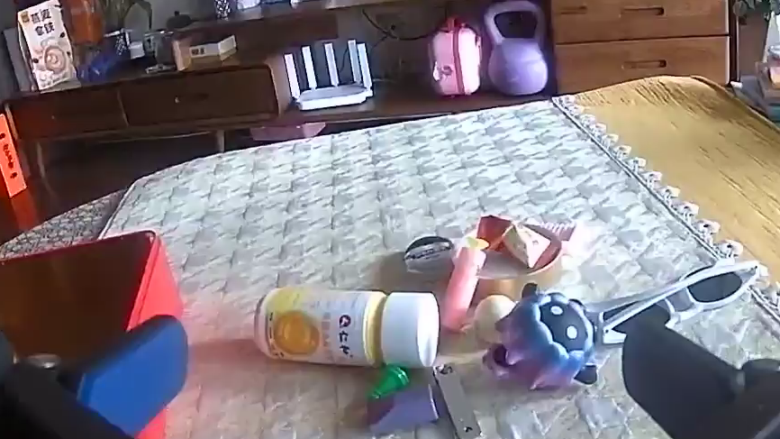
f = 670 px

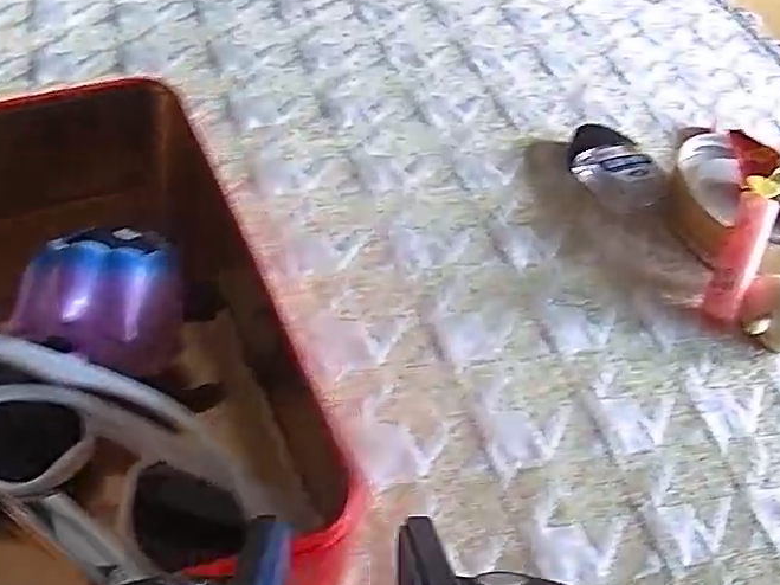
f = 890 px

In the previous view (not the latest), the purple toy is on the right.
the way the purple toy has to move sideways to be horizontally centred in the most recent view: right.
